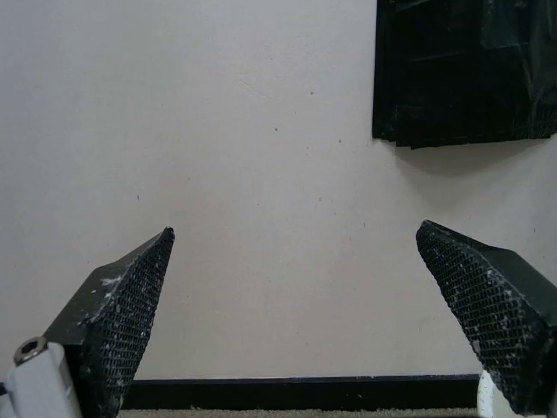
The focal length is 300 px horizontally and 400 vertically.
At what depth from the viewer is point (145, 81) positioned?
513 millimetres

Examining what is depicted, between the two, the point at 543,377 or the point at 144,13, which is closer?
the point at 543,377

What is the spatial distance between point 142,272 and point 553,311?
11.8cm

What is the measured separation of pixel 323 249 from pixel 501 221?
0.301 meters

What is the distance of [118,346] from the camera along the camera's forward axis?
0.295 ft

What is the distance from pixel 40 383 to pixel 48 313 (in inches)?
27.44

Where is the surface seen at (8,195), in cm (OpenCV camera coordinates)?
(-52.2, -1.9, 56.6)

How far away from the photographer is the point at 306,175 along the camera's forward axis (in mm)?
527

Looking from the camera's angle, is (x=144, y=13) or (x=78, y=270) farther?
(x=78, y=270)

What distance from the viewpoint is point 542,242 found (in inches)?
20.50

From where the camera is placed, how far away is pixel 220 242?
0.561 meters

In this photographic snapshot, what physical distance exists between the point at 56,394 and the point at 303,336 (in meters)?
0.550

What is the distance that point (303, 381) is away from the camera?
602 millimetres

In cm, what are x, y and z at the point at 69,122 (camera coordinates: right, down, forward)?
(-37.8, -11.7, 53.4)

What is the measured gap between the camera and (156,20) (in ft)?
1.615

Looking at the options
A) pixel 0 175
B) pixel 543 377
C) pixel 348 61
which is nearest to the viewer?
pixel 543 377

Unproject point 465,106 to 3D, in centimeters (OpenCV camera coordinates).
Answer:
(28.0, -11.4, 45.5)

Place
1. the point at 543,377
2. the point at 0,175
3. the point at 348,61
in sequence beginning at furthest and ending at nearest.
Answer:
the point at 0,175, the point at 348,61, the point at 543,377

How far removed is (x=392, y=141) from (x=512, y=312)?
1.492 ft

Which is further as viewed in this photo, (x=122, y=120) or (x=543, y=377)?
(x=122, y=120)

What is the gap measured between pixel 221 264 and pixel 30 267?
39.5 cm

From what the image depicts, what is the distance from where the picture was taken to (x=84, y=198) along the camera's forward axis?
56.1 cm

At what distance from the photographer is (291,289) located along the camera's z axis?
57.1 centimetres
